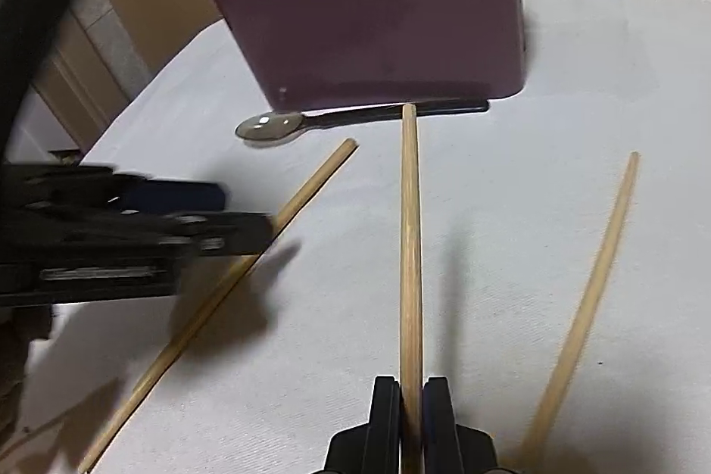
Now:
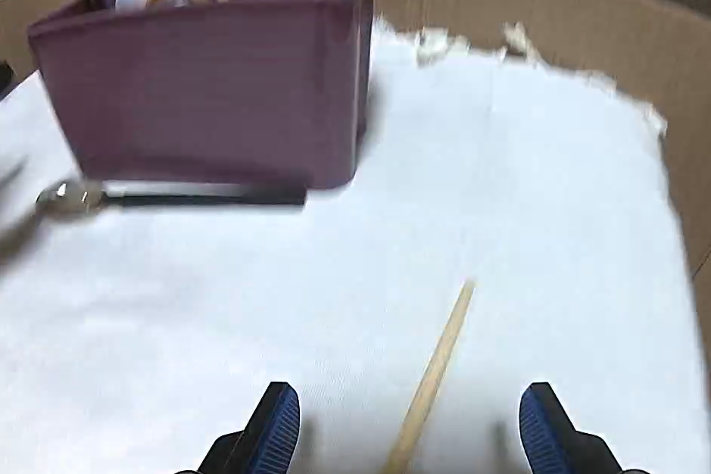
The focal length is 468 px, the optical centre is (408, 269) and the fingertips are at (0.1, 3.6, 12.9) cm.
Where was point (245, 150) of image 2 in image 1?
[427, 70]
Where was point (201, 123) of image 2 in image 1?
[389, 49]
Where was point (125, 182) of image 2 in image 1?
[319, 109]
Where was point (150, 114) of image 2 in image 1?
[337, 48]
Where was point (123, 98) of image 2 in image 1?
[311, 37]
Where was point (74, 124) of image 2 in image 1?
[264, 64]
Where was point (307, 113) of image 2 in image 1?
[480, 33]
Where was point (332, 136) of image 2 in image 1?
[504, 51]
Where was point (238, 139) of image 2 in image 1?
[423, 60]
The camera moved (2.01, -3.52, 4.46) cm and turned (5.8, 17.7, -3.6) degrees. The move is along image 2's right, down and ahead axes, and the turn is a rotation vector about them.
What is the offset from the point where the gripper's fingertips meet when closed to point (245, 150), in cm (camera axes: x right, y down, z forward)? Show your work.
In image 1: (427, 70)
Lens distortion: too large to triangulate
Depth by eye ≈ 22.5 cm
Right of the camera ≈ -8.4 cm
Down from the camera ≈ -6.2 cm
Offset = (right, down, depth) - fingertips = (-8.4, -6.2, 22.5) - (0.1, 3.6, 12.9) = (-8.5, -9.8, 9.6) cm
Is that point where the fingertips would close? no
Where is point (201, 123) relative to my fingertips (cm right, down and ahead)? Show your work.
In image 1: (389, 49)
Lens distortion: too large to triangulate
Depth by eye ≈ 21.3 cm
Right of the camera ≈ -10.5 cm
Down from the camera ≈ -7.5 cm
Offset = (right, down, depth) - fingertips = (-10.5, -7.5, 21.3) - (0.1, 3.6, 12.9) = (-10.6, -11.1, 8.4) cm
Is that point where the fingertips would close? no
